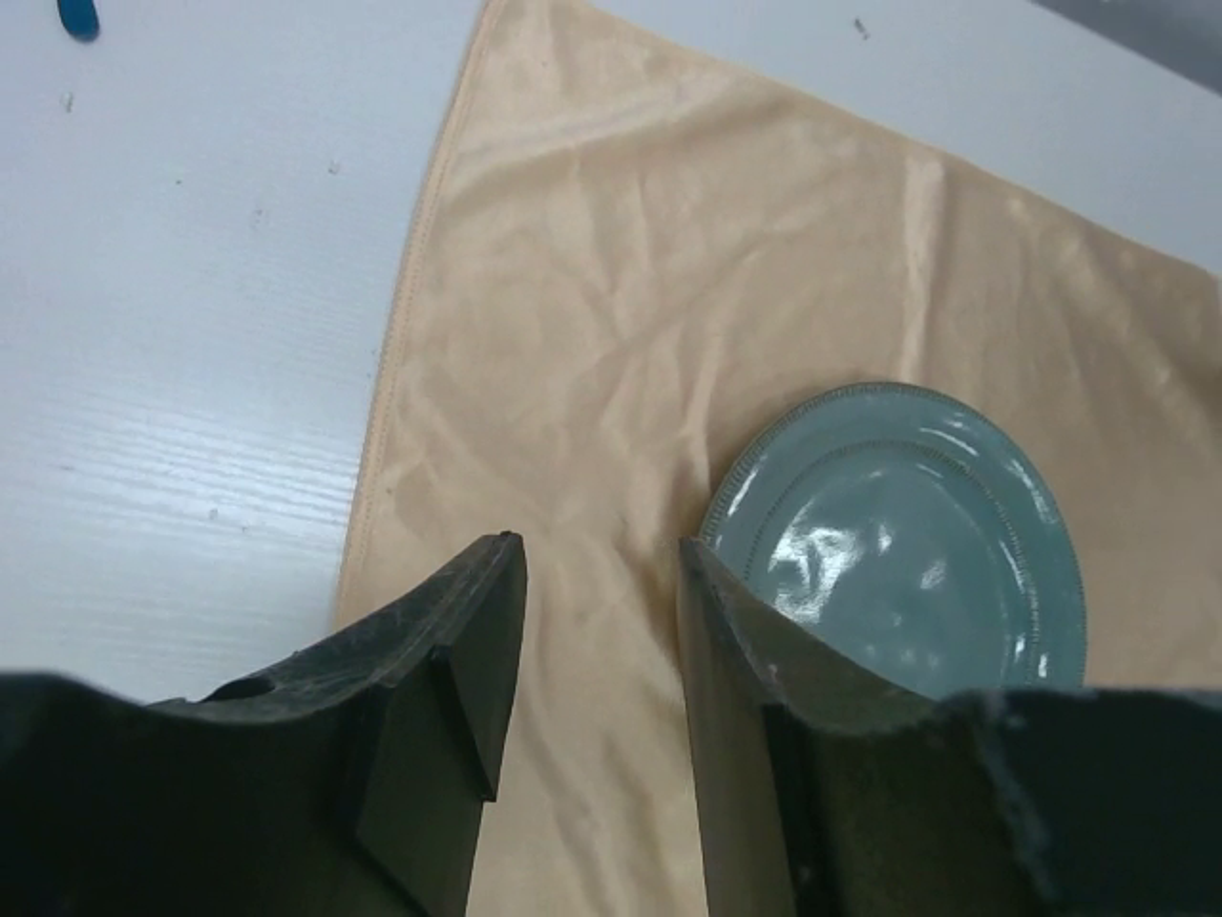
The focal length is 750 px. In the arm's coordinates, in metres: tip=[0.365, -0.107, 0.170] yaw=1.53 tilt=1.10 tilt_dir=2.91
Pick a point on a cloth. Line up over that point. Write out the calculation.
Cloth: at (663, 247)
Going straight down, the gripper lands at: (472, 572)
Gap right in the image ≈ 0.079 m
Gap up in the image ≈ 0.149 m
Image right, in the arm's axes = (cos(yaw), sin(yaw)) = (cos(1.53), sin(1.53)) = (0.041, 0.999)
Image up, in the arm's axes = (-sin(yaw), cos(yaw)) = (-0.999, 0.041)
Move = gap right × image right + gap up × image up = 0.079 × (0.041, 0.999) + 0.149 × (-0.999, 0.041) = (-0.146, 0.085) m
New position = tip + move = (0.365, -0.107) + (-0.146, 0.085) = (0.219, -0.022) m
Length of the move = √((-0.146)² + 0.085²) = 0.169 m
Already lined up (within 0.02 m)? 0.169 ≥ 0.02, so no
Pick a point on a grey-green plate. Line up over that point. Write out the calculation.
Grey-green plate: at (884, 516)
Going straight down, the gripper lands at: (472, 572)
Gap right in the image ≈ 0.191 m
Gap up in the image ≈ 0.031 m
Image right, in the arm's axes = (cos(yaw), sin(yaw)) = (cos(1.53), sin(1.53)) = (0.041, 0.999)
Image up, in the arm's axes = (-sin(yaw), cos(yaw)) = (-0.999, 0.041)
Move = gap right × image right + gap up × image up = 0.191 × (0.041, 0.999) + 0.031 × (-0.999, 0.041) = (-0.023, 0.192) m
New position = tip + move = (0.365, -0.107) + (-0.023, 0.192) = (0.342, 0.085) m
Length of the move = √((-0.023)² + 0.192²) = 0.193 m
Already lined up (within 0.02 m)? 0.193 ≥ 0.02, so no
